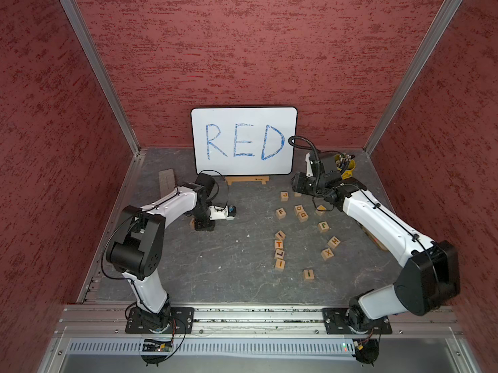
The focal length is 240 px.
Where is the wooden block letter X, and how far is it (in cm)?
(326, 254), 86.7 cm
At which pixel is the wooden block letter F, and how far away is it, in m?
(281, 213), 0.967 m
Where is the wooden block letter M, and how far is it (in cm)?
(334, 241), 89.9 cm
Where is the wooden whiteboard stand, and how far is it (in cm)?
(230, 179), 104.6 cm
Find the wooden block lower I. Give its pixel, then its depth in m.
(280, 263), 0.843 m
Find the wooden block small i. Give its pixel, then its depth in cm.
(308, 274), 82.3 cm
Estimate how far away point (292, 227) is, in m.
0.966
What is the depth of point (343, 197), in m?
0.574
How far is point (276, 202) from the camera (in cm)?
103.7
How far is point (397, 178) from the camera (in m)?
1.047
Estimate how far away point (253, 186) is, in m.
1.084
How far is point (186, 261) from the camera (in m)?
0.874
